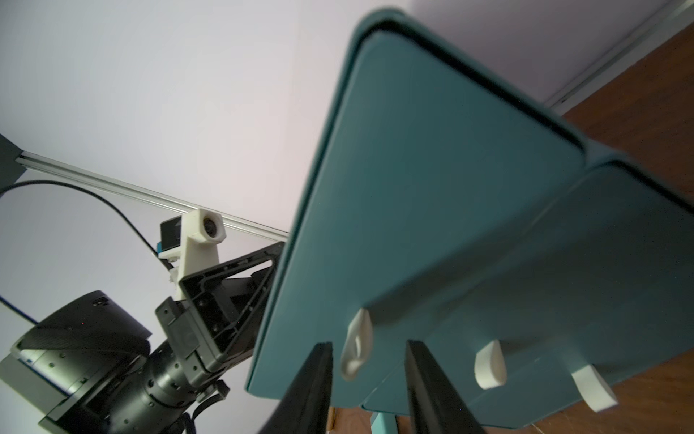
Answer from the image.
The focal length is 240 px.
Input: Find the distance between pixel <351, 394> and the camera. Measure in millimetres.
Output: Pixel <351, 394> sits about 148 millimetres away.
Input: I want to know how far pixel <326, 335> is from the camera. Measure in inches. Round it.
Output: Roughly 4 inches from the viewpoint.
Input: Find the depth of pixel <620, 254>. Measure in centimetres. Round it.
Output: The camera is 8 centimetres from pixel <620, 254>.
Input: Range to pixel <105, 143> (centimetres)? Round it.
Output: Looks like 56 centimetres.
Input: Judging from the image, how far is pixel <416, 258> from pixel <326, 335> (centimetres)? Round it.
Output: It's about 6 centimetres.
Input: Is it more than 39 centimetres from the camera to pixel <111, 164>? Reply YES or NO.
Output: YES
